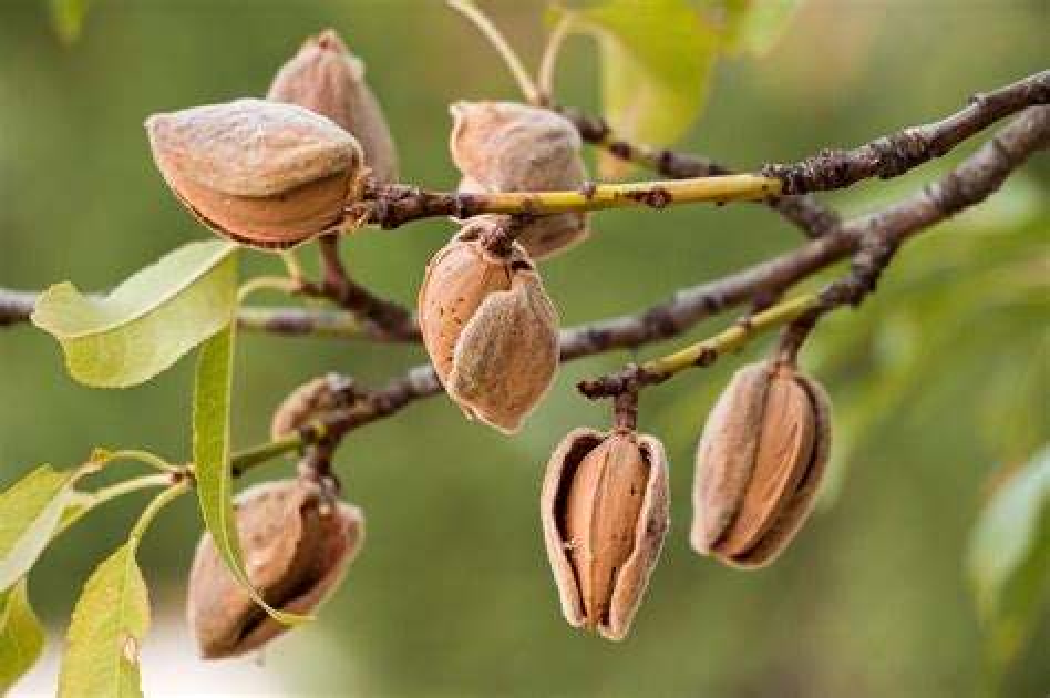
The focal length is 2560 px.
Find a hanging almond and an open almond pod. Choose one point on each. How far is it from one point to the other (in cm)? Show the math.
Hanging almond: at (258, 169), depth ≈ 42.7 cm
Open almond pod: at (605, 524), depth ≈ 44.4 cm
Offset in the image plane ≈ 8.4 cm
Depth offset = 44.4 − 42.7 = 1.7 cm
Distance = √(offset in the image plane² + depth offset²) = √(8.4² + 1.7²) = 8.6 cm
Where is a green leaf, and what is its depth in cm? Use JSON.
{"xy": [220, 462], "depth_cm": 47.1}
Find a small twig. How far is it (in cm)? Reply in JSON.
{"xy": [548, 202], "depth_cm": 41.8}
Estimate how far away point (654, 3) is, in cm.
59.8
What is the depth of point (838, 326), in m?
0.701
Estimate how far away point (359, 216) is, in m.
0.428
